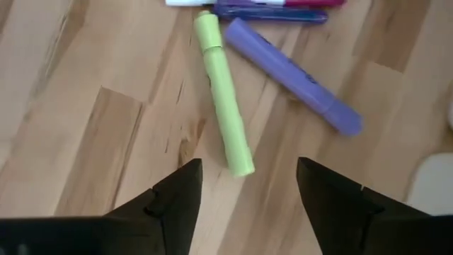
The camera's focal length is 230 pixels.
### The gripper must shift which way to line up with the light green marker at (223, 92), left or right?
It's left for the light green marker at (223, 92).

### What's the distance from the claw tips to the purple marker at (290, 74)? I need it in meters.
0.085 meters away.

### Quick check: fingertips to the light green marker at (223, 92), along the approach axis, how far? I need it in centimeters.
6.7 centimeters from the fingertips.

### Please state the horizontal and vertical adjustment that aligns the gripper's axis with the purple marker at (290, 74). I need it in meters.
Move the gripper 0.032 meters right and 0.034 meters up.

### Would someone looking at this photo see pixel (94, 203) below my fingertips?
Yes.

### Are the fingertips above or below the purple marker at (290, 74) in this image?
In the image, the fingertips are below the purple marker at (290, 74).

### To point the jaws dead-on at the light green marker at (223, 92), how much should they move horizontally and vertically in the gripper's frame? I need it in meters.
Move 0.016 meters left and 0.022 meters up.

